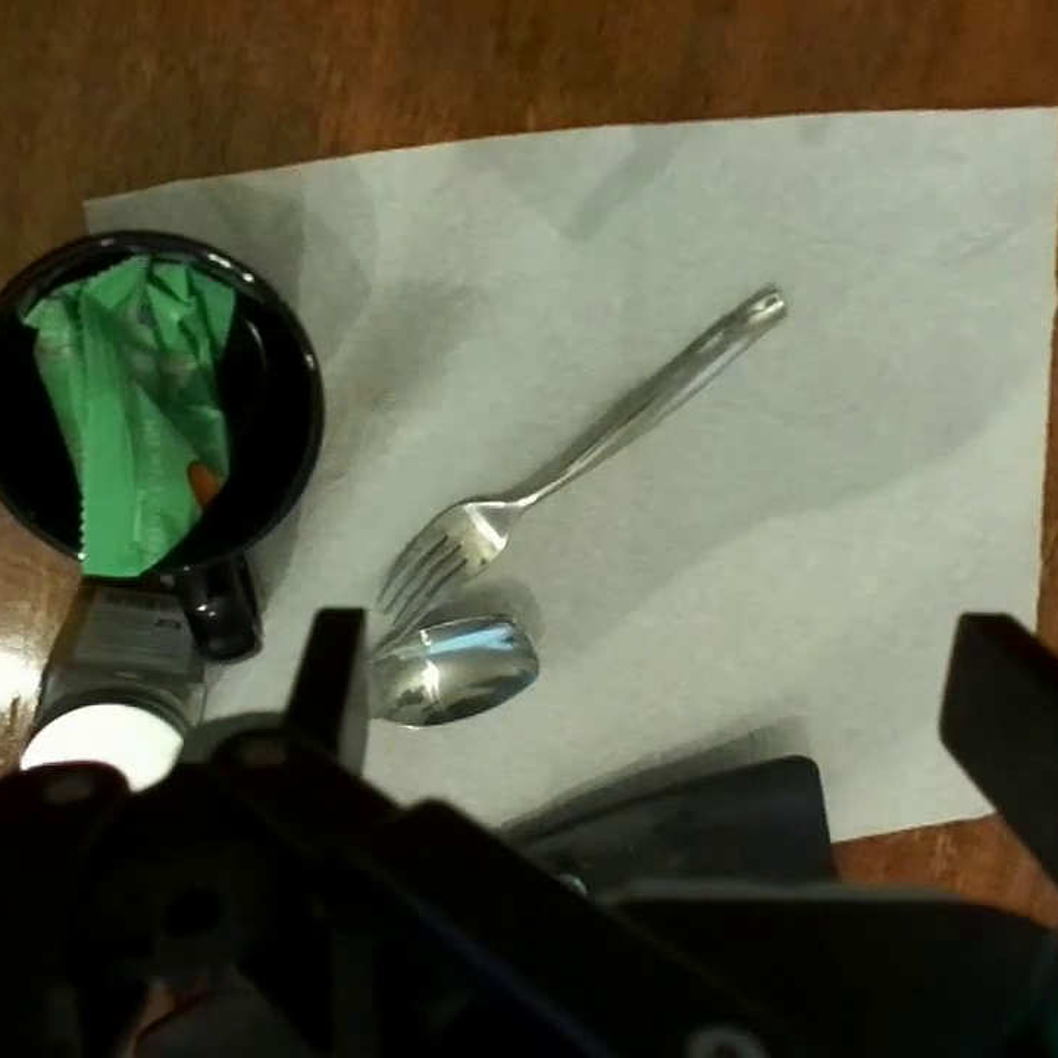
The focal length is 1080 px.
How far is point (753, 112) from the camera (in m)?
0.367
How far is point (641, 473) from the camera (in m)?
0.386
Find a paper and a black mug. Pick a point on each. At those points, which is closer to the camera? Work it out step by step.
Paper: pixel (753, 567), depth ≈ 40.5 cm
Black mug: pixel (269, 384), depth ≈ 28.0 cm
Depths: 28.0 < 40.5
Closer to the camera: black mug
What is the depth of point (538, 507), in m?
0.380
